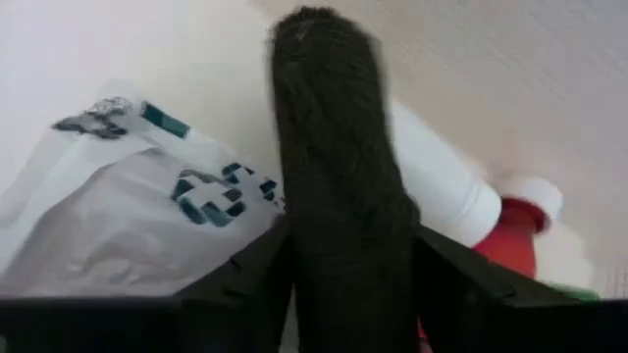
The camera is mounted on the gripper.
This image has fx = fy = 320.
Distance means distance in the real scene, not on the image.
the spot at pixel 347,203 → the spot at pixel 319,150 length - 1.5 cm
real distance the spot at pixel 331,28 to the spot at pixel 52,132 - 11.5 cm
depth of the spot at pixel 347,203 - 8.0 cm
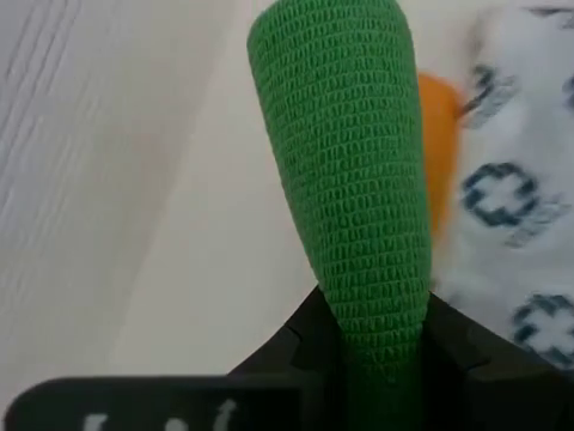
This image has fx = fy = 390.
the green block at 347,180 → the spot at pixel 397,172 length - 1.0 cm
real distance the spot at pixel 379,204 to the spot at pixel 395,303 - 2.0 cm
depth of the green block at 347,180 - 7.3 cm
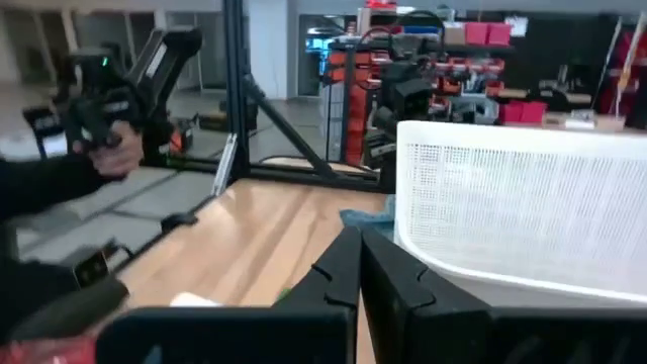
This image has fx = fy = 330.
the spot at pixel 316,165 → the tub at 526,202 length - 45.7 cm
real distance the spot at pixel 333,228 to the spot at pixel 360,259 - 50.3 cm
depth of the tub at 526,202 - 38.0 cm
